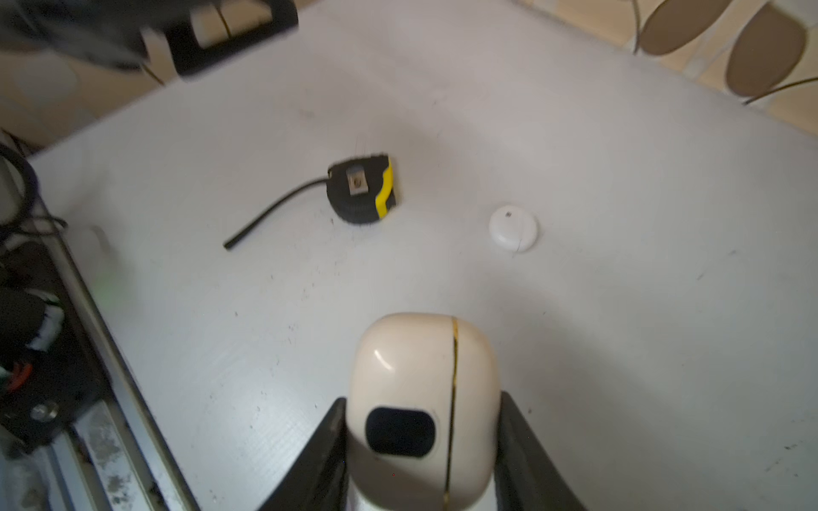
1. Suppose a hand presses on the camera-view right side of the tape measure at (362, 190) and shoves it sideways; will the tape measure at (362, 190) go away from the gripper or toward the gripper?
away from the gripper
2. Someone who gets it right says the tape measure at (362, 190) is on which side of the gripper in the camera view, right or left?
left
